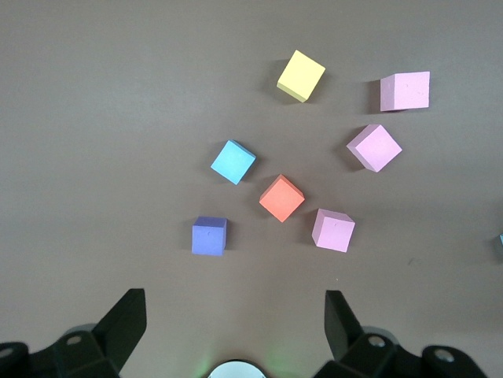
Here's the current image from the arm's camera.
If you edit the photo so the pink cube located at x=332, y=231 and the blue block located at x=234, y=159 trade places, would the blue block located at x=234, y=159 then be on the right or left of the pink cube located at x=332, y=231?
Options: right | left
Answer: right
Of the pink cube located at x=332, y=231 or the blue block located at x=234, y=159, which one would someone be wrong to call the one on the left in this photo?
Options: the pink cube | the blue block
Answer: the pink cube
